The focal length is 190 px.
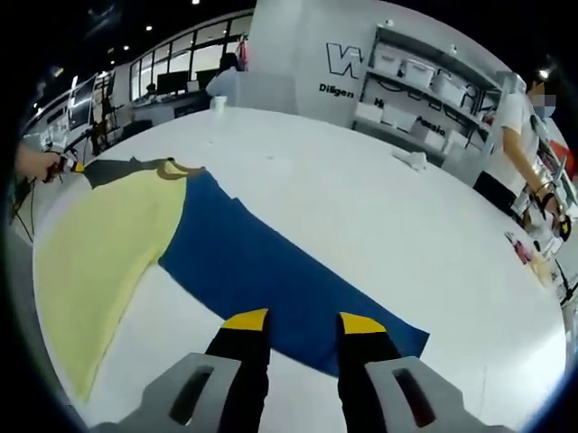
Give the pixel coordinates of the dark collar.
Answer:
[167, 167]

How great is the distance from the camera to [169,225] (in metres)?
0.22

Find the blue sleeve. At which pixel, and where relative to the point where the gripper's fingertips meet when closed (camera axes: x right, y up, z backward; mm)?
[262,271], offset (-51, 5, -73)

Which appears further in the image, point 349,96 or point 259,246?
point 349,96

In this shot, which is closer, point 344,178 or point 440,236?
point 440,236

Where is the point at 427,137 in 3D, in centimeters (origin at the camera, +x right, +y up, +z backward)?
(133.6, 91.7, -150.3)

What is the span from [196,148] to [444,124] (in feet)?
8.79

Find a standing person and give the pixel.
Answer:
[528,135]

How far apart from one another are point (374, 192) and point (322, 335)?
1.011ft

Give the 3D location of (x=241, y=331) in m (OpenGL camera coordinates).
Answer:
(-0.027, -0.050, -0.078)

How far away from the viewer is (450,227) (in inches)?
13.30

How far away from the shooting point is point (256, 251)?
0.716ft

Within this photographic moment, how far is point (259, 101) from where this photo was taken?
3.433ft

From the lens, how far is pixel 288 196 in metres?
0.31

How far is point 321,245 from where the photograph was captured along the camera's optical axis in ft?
0.80

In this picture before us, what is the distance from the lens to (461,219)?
0.38 m

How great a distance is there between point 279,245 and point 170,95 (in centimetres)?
306.8

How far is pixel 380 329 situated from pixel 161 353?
0.18m

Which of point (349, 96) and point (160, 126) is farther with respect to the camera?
point (349, 96)

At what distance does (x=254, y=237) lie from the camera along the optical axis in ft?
0.76
